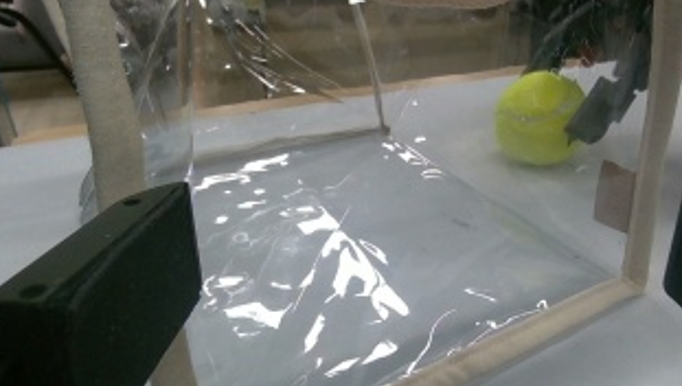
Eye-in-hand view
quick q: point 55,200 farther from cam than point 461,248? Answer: yes
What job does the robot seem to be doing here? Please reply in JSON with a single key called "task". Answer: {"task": "putting a tennis ball into a clear plastic bag"}
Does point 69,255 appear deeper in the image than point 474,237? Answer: no
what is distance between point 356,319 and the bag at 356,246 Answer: 2 inches
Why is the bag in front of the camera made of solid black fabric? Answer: It isn't black fabric; it's clear, shiny plastic with beige edging.
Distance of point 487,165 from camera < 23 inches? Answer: yes
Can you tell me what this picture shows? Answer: A clear plastic bag with beige trim sits open on a pale tabletop, with black gripper parts at the edges and a yellow-green tennis ball beside a dark gripper in the background.
